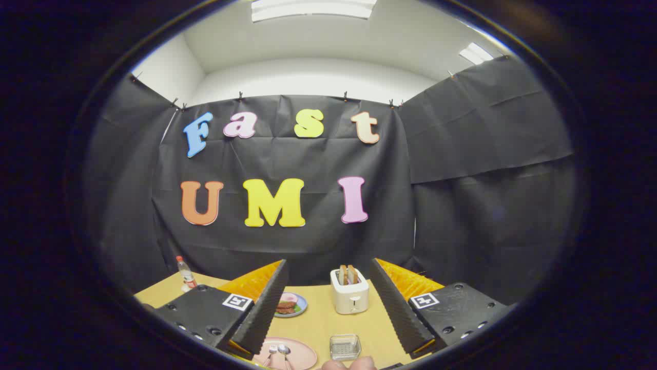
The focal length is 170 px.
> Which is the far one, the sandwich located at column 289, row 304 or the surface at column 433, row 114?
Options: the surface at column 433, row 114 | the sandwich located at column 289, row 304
the surface at column 433, row 114
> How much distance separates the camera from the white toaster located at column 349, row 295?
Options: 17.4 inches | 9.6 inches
17.4 inches
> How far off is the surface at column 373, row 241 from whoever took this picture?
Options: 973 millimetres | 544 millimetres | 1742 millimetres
973 millimetres
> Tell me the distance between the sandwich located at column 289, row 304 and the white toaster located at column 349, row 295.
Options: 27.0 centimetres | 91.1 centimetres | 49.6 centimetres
27.0 centimetres
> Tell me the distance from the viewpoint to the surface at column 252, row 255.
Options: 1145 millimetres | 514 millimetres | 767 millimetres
767 millimetres
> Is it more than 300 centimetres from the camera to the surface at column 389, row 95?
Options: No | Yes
No
